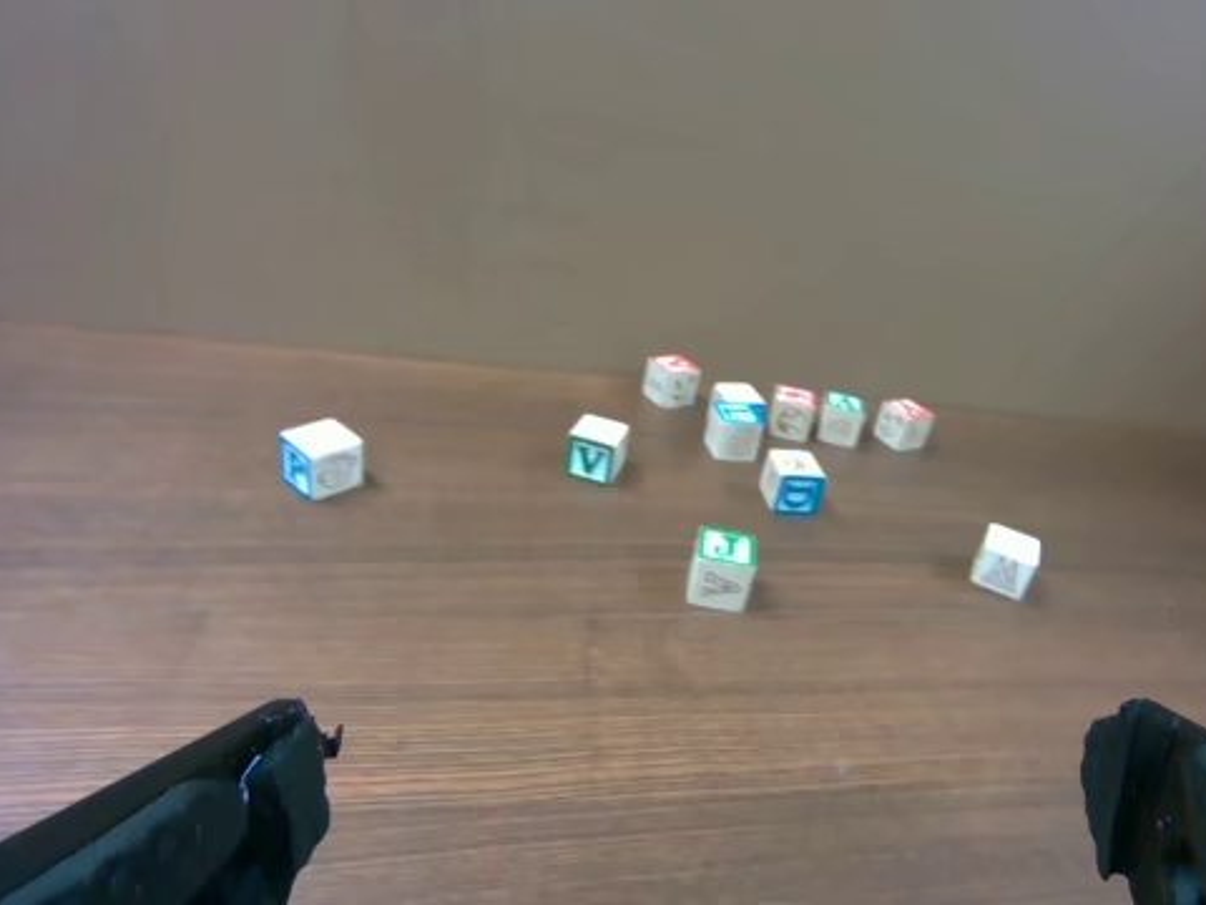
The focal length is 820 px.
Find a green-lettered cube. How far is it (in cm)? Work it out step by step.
Pixel: (722, 576)
Edge pixels: (715, 606), (731, 532)
Size in the image = sqrt((731 - 715)**2 + (606 - 532)**2) = 76 px
Physical size ~ 3.8 cm
Depth = focal length * physical size / size in the image = 820 * 3.8 / 76 = 41.0 cm
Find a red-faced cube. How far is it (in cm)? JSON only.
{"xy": [905, 418], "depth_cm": 61.9}
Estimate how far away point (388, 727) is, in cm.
31.7
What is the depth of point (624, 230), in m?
0.581
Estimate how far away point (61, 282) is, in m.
0.519
